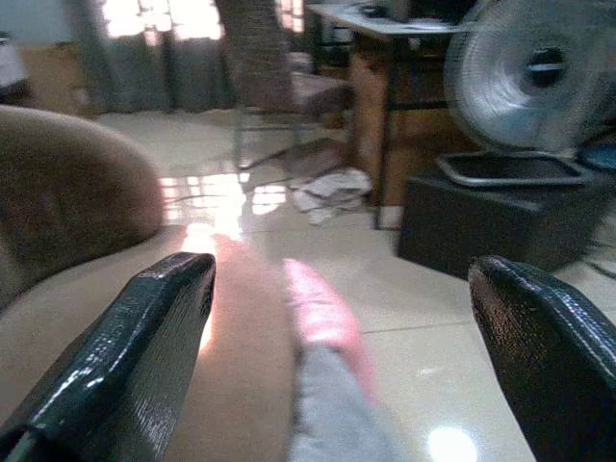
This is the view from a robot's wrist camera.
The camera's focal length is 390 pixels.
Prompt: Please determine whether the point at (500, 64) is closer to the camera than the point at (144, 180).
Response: no

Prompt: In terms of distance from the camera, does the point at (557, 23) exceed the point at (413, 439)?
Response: yes

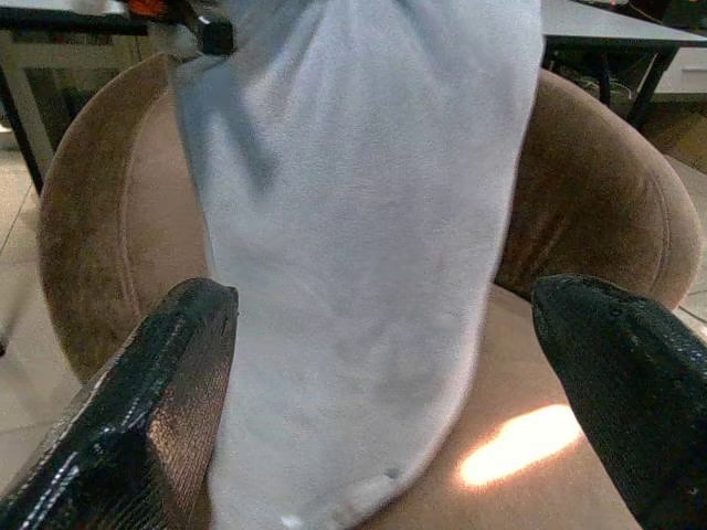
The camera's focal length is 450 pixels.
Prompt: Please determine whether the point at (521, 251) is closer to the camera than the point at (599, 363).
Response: no

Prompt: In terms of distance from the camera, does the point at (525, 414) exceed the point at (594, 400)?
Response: yes

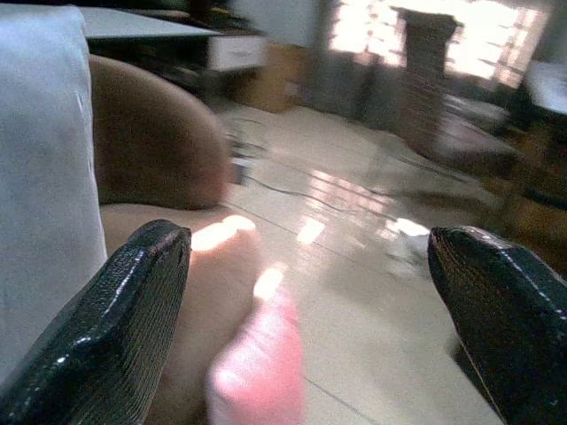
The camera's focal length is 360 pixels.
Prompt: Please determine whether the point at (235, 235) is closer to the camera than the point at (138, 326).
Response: no

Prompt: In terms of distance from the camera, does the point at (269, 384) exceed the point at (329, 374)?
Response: no

